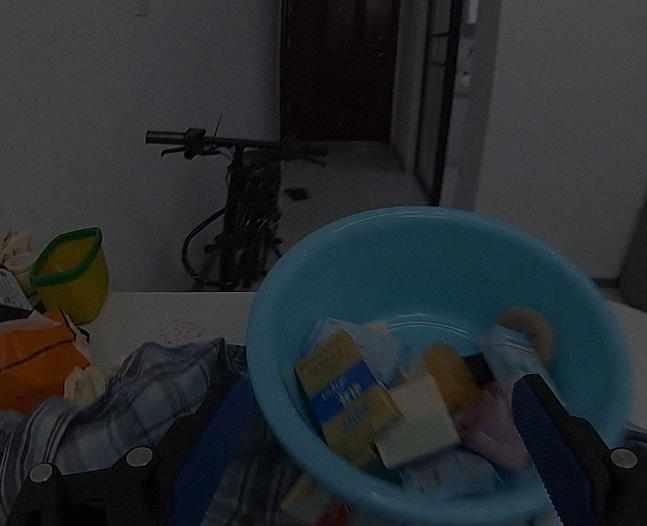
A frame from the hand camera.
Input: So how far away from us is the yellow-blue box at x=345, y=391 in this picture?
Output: 0.9 feet.
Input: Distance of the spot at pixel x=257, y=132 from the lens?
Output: 10.1 feet.
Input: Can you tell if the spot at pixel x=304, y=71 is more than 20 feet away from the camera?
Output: No.
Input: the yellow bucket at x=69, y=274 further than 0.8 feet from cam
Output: Yes.
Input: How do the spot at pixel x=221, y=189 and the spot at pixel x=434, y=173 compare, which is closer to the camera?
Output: The spot at pixel x=221, y=189.
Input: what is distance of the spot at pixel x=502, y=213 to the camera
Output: 5.2 feet.
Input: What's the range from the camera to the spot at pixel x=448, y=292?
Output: 1.3 feet.
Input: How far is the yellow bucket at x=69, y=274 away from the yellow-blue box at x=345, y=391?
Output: 1.3 feet.
